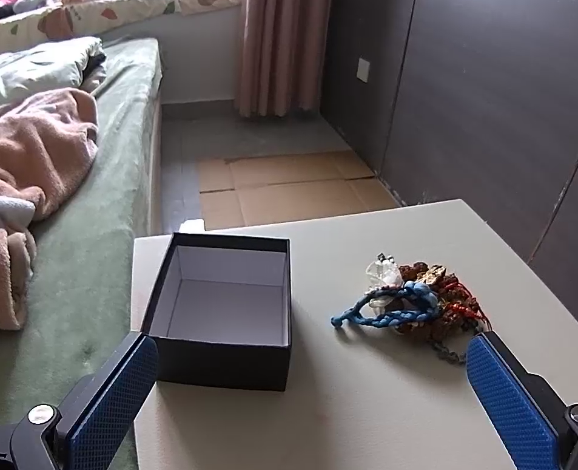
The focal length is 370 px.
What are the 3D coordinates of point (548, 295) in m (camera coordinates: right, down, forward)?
(0.290, 0.070, 0.342)

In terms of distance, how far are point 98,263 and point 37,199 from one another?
12.2cm

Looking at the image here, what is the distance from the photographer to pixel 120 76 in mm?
901

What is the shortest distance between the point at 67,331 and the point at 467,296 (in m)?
0.37

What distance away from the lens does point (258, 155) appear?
4.878 feet

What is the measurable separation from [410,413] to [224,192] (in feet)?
3.62

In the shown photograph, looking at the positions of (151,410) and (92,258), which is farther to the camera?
(92,258)

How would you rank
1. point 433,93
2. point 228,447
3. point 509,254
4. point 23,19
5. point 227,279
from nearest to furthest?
point 228,447 → point 227,279 → point 509,254 → point 433,93 → point 23,19

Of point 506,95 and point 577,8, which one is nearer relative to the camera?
point 577,8

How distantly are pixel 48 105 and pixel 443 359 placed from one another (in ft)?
2.27

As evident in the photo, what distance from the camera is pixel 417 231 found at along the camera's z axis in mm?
430

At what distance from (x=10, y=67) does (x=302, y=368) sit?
37.39 inches

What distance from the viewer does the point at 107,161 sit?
52.4 centimetres

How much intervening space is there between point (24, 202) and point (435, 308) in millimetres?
434

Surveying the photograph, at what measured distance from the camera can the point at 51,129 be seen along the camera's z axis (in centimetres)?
44.6

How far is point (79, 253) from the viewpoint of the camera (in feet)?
1.18

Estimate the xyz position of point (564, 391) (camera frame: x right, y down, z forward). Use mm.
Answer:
(248, 145, 249)

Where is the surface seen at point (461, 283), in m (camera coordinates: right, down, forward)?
(0.164, 0.048, 0.328)

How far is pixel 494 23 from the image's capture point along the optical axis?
0.70 meters

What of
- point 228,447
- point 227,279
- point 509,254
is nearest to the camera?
point 228,447

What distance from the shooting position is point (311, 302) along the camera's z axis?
1.108 ft

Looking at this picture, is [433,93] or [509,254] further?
[433,93]

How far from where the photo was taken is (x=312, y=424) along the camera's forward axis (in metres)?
0.24
